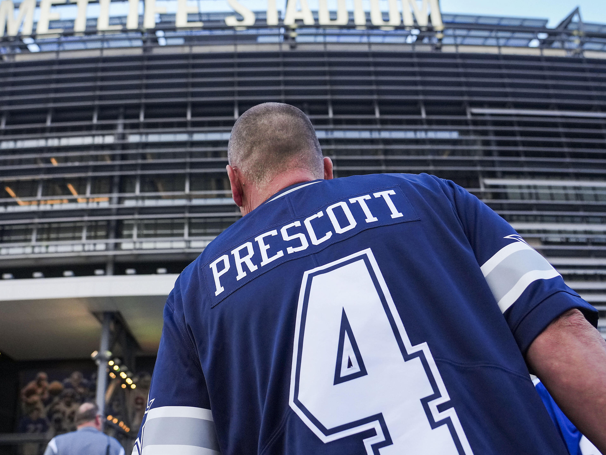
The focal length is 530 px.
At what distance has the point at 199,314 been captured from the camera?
111 centimetres

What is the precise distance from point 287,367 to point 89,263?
1452 centimetres

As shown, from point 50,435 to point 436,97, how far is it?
51.6ft

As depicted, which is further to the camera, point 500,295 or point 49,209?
point 49,209

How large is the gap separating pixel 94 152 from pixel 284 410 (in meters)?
15.2

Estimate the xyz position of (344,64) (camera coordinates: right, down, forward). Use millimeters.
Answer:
(1244, -4900, 16253)

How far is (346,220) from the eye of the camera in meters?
1.07

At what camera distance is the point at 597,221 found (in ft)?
49.5

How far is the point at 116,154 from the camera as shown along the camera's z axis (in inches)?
580

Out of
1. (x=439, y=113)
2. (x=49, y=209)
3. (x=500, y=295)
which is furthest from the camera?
(x=439, y=113)

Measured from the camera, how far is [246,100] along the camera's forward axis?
1568cm

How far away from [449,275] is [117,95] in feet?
53.3

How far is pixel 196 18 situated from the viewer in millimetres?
16891

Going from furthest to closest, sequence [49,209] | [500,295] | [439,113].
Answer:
[439,113] > [49,209] > [500,295]

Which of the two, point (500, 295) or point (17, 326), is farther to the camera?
point (17, 326)

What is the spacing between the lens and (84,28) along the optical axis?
16466 millimetres

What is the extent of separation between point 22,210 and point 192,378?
14.8 meters

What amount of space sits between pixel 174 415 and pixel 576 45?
68.0 ft

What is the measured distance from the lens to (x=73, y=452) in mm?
4110

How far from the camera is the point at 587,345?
0.87m

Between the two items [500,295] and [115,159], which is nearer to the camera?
[500,295]

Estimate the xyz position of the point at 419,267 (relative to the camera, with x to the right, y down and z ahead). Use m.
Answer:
(0.21, 0.07, 0.98)

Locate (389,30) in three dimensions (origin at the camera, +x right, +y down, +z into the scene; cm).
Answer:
(273, -624, 1719)
